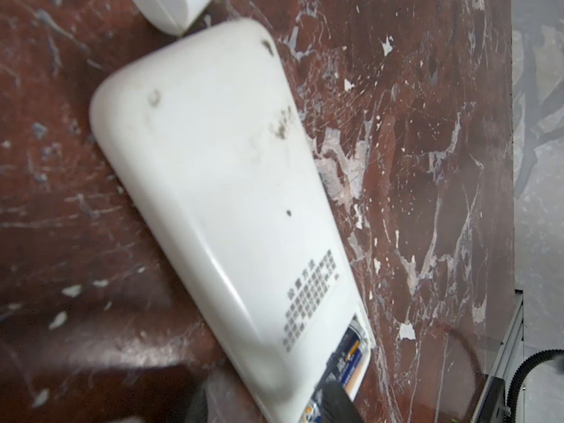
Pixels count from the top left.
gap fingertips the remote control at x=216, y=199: 5.5 cm
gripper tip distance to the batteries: 4.2 cm
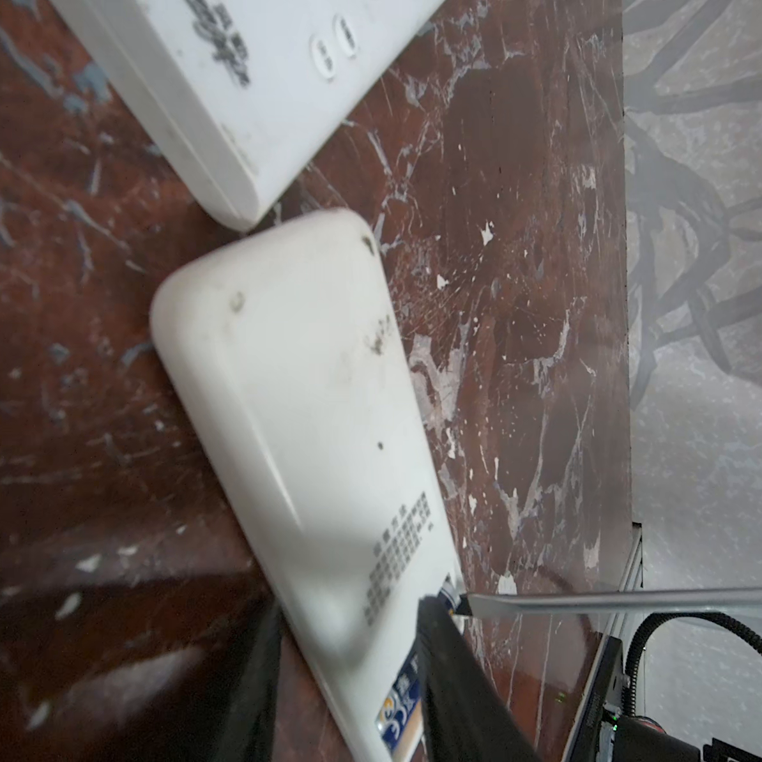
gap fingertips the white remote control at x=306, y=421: 4.4 cm
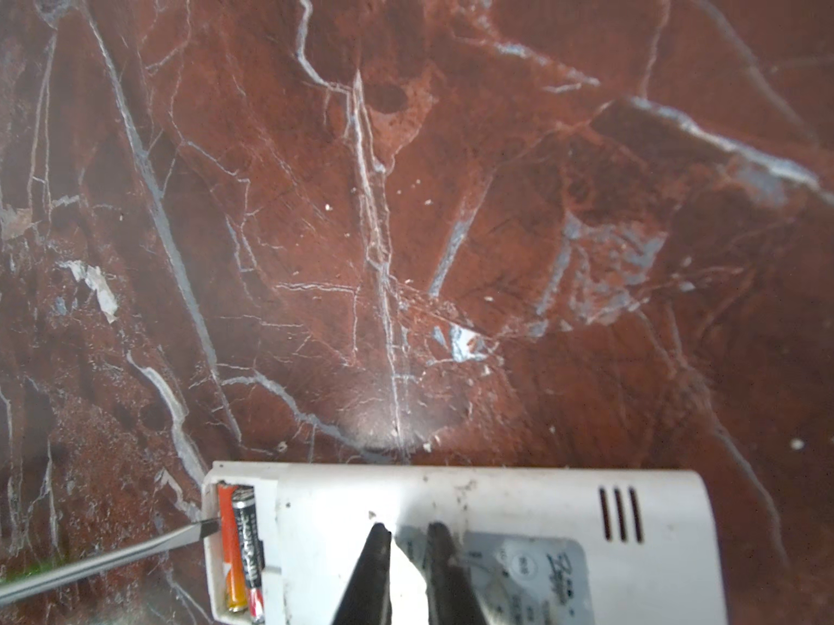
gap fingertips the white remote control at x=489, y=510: 2.4 cm
